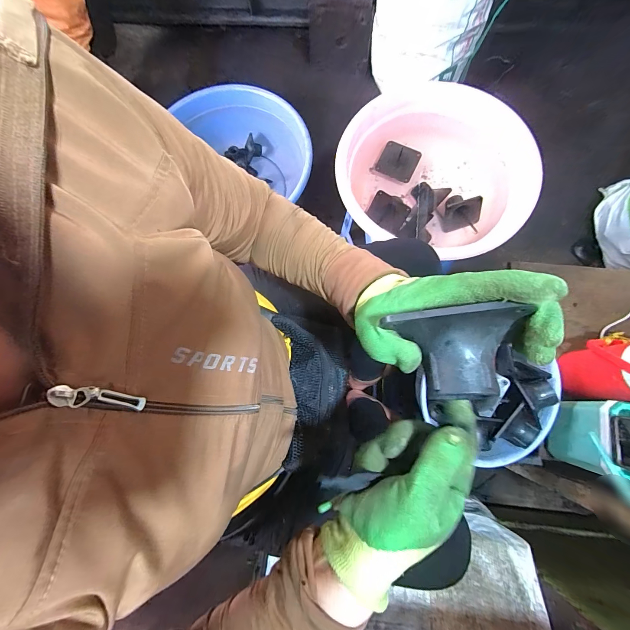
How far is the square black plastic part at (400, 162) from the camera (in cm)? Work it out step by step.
Endpoints: (380, 154), (415, 169)
True size ≈ 9.5 cm
Apparent size = √((415 - 380)² + (169 - 154)²) = 38 px
Focal length ≈ 300 px
Distance from the camera = focal length · true size / apparent size = 300 · 9.5 / 38 = 75.0 cm
